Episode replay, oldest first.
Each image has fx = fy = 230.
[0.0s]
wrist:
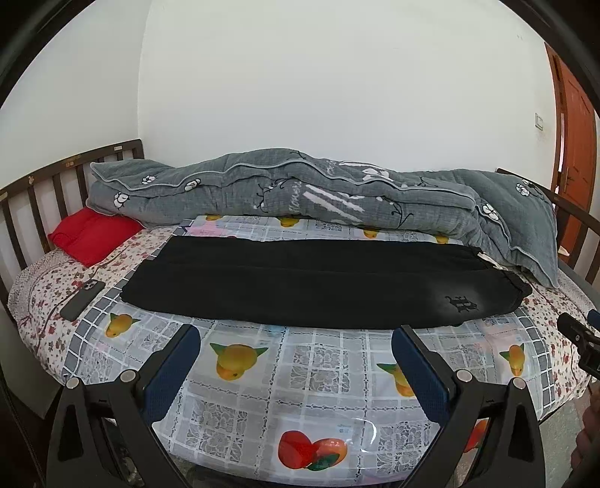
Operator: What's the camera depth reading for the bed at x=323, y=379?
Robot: 10.9 inches or so.
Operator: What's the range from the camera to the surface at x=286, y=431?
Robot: Roughly 8.8 inches from the viewpoint.
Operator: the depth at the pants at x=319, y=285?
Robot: Close to 16.7 inches.
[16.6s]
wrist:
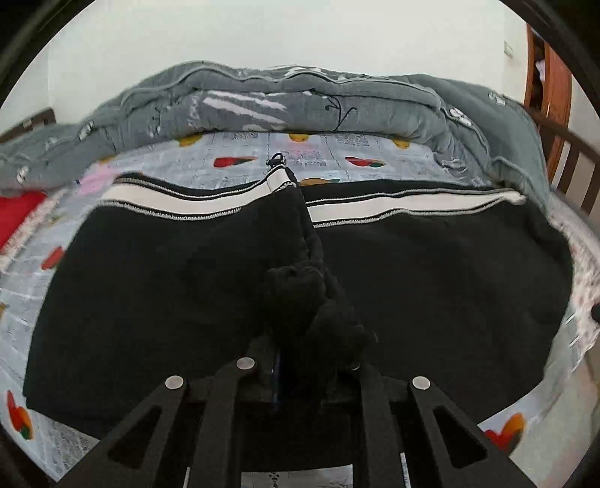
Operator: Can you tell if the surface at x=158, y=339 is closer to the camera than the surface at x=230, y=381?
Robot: No.
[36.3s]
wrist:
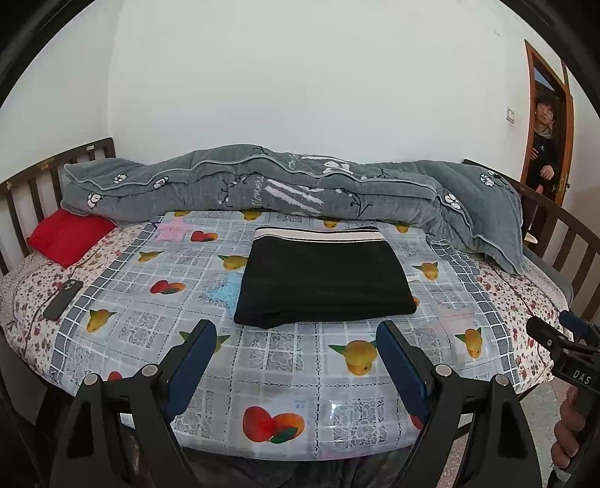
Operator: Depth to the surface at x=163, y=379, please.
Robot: Roughly 2.5 inches.
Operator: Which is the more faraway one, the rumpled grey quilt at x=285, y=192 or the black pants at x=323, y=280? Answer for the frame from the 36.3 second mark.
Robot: My answer is the rumpled grey quilt.
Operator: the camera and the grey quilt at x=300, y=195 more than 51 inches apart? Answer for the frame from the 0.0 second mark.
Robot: No.
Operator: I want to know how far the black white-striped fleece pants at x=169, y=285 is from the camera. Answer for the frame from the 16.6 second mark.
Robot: I'd estimate 5.8 inches.
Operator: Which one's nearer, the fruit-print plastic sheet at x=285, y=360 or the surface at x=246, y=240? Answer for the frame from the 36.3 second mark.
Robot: The fruit-print plastic sheet at x=285, y=360, by the look of it.
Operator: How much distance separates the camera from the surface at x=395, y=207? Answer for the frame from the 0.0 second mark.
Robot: About 24.1 inches from the camera.
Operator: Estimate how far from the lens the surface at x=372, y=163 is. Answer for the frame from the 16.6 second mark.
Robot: Estimated at 15.4 inches.
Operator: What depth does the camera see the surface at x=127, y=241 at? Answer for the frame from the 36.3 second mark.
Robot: Somewhere near 23.1 inches.
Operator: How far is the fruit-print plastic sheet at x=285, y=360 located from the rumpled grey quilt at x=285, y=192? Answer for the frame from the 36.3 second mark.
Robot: It's about 19.4 inches.
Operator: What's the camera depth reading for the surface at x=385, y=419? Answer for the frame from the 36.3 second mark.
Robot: Depth: 10.0 inches.
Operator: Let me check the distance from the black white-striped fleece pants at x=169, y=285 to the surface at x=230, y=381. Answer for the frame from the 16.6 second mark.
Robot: Just about 4.3 inches.
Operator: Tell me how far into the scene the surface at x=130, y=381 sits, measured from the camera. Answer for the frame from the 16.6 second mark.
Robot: Depth: 4.0 inches.
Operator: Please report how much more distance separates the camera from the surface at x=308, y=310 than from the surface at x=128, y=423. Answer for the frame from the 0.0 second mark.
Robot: Depth difference is 13.4 inches.
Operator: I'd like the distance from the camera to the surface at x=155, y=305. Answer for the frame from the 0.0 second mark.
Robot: Its depth is about 14.7 inches.
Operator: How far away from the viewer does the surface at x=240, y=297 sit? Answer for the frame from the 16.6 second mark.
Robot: Around 5.6 inches.
